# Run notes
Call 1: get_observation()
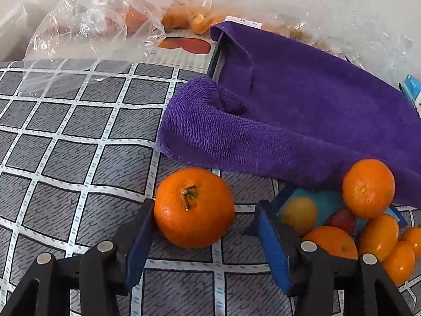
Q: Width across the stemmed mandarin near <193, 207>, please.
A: Around 3.9 centimeters.
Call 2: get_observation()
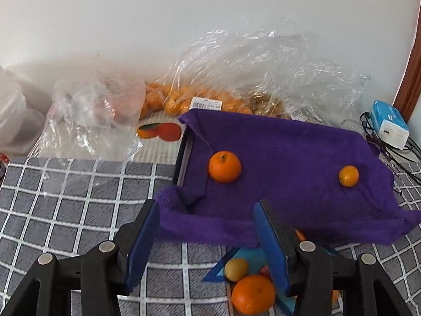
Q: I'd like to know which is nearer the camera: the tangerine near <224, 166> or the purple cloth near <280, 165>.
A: The tangerine.
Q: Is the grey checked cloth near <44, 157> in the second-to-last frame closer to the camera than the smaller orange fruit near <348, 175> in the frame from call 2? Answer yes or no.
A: Yes.
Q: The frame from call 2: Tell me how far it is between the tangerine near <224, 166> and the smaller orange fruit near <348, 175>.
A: Around 19.3 centimeters.
